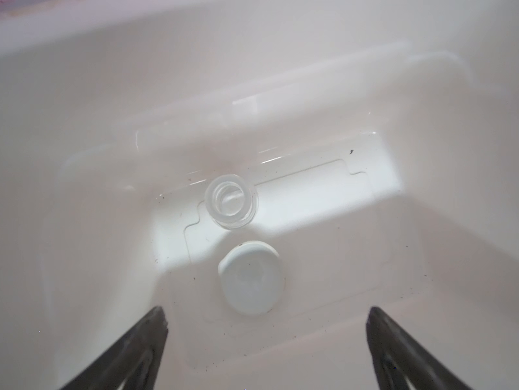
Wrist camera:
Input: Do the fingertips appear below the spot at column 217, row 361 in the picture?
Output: No.
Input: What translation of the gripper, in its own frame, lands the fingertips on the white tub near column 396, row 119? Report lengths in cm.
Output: 14.2 cm to the right, 5.1 cm up, 17.4 cm forward.
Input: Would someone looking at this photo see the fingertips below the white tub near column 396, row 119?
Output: Yes.
